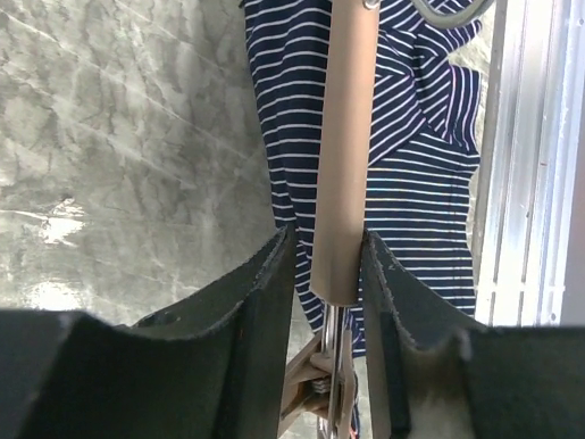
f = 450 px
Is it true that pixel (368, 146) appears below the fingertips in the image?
No.
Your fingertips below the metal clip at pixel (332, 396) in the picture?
No.
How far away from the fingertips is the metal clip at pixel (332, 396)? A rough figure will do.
6 cm.
